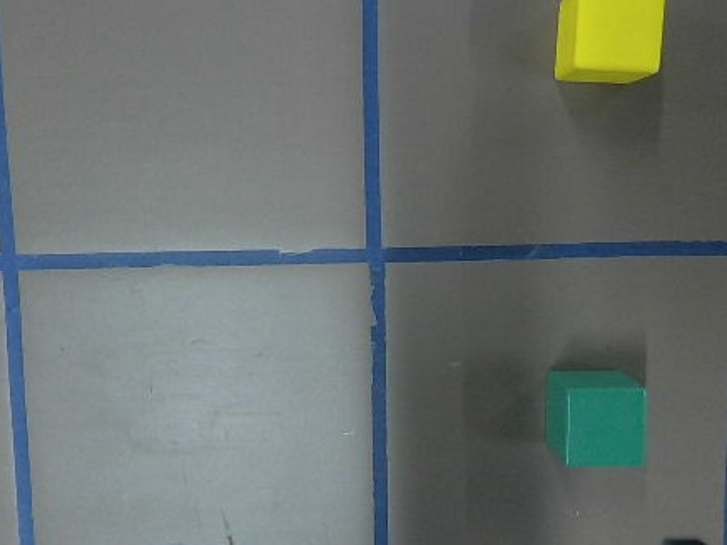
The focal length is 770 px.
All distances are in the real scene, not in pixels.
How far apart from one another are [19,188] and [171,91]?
0.12 meters

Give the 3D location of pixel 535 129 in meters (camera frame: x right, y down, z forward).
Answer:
(0.110, -0.092, 0.499)

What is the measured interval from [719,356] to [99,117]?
0.43 meters

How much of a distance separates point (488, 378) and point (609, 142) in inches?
6.76

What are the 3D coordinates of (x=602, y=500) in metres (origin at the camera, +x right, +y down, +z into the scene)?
(0.162, 0.155, 0.525)

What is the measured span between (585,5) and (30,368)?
412 millimetres

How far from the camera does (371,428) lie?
517mm

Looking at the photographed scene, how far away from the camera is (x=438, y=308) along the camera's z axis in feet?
1.67

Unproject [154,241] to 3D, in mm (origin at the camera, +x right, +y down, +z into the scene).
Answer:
(-135, -20, 502)

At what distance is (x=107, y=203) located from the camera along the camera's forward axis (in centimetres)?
49.8

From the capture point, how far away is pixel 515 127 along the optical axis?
499 millimetres

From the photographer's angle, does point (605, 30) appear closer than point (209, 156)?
Yes

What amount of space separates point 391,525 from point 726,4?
0.40 m

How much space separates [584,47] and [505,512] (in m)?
0.30

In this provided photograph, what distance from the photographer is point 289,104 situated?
49.4 centimetres

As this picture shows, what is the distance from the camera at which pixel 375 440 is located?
51.8 cm

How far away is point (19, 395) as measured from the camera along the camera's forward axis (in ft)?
1.67

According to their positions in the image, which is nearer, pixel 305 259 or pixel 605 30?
pixel 605 30

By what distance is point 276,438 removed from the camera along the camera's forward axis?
51.6 centimetres

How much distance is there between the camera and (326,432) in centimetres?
51.7

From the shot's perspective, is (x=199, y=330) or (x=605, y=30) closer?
(x=605, y=30)
